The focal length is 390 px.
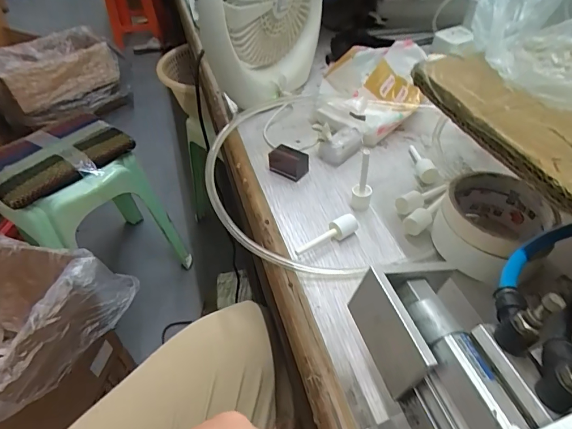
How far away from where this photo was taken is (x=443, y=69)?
0.944 feet

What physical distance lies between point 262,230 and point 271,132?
17.5cm

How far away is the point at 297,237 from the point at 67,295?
46.8 centimetres

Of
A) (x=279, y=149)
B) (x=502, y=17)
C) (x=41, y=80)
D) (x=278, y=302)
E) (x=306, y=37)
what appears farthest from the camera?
(x=41, y=80)

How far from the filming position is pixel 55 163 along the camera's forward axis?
0.895 meters

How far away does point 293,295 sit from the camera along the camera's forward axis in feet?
1.024

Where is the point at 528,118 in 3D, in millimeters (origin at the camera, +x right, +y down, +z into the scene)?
(147, -58, 237)

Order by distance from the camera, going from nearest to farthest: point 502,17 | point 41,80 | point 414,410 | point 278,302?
point 414,410 < point 502,17 < point 278,302 < point 41,80

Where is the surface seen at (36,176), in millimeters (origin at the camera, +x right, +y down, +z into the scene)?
(-556, -84, 873)

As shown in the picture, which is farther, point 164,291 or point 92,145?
point 164,291

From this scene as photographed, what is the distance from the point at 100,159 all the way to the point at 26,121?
113.1cm

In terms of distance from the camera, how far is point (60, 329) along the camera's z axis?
0.619 meters

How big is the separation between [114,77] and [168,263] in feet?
3.331

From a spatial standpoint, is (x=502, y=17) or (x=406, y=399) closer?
(x=406, y=399)

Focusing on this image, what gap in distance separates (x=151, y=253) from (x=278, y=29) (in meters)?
1.116

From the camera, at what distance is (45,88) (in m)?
1.778

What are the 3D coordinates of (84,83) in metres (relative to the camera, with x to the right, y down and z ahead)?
(-0.910, -0.592, 1.770)

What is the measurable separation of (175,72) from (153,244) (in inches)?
24.25

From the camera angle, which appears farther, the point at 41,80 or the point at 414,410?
the point at 41,80

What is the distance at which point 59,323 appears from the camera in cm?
61.3

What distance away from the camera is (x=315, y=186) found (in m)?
0.416

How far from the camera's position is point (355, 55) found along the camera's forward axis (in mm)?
486

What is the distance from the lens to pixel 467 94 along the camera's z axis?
0.268 metres
